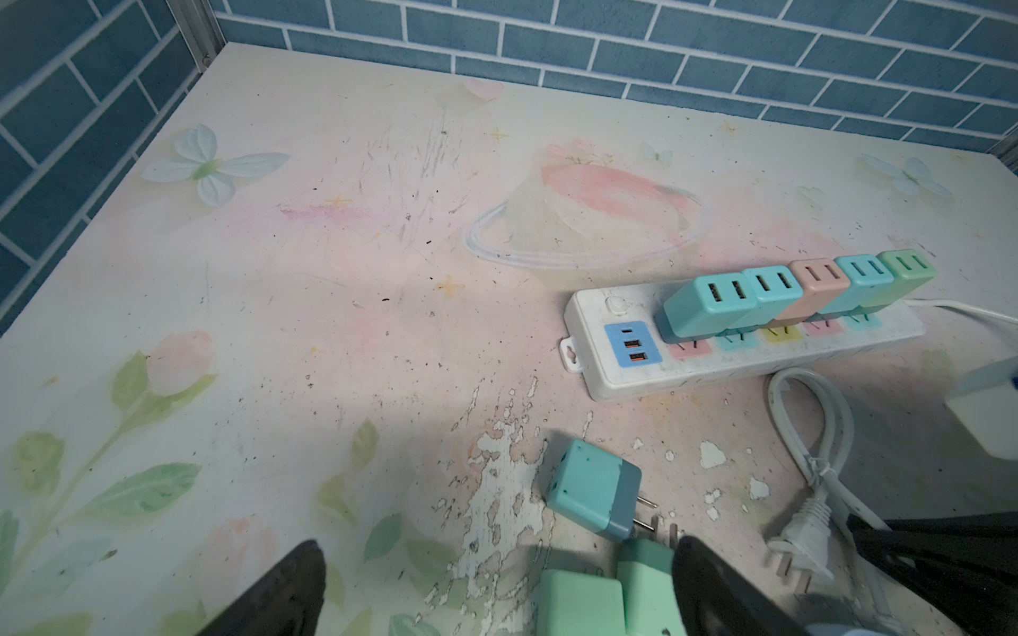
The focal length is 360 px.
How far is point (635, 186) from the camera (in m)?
0.406
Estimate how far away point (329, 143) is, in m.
0.380
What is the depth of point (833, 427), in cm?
28.1
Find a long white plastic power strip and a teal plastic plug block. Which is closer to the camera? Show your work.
Long white plastic power strip: at (769, 350), depth ≈ 27.4 cm
Teal plastic plug block: at (595, 482), depth ≈ 21.3 cm
Depths: 21.3 < 27.4
Closer: teal plastic plug block
